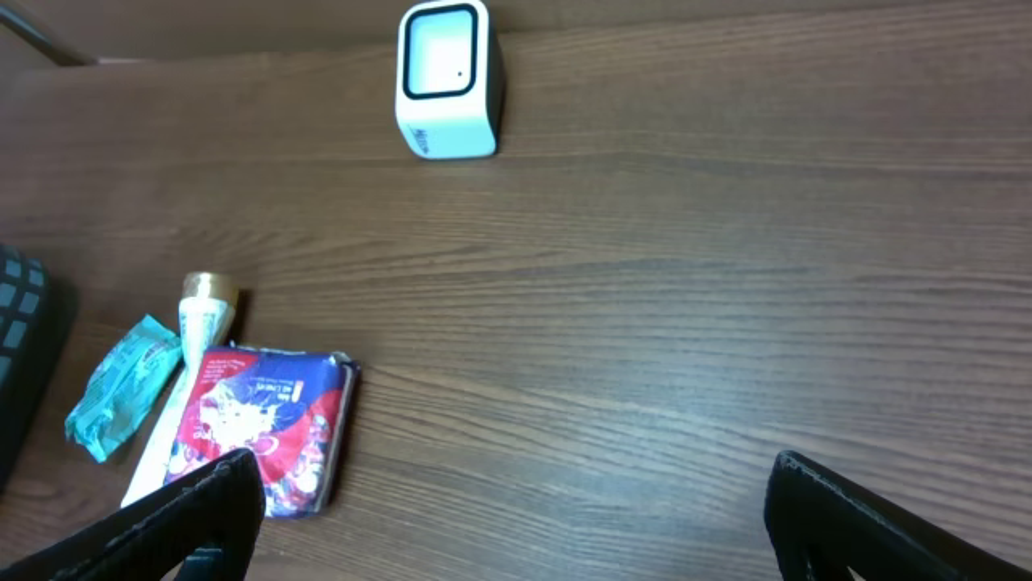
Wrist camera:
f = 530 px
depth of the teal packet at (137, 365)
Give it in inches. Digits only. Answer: 19.6
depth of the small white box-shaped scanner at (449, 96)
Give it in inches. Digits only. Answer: 18.3
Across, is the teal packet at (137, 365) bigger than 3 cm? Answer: Yes
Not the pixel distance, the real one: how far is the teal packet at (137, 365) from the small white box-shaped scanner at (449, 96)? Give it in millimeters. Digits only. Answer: 392
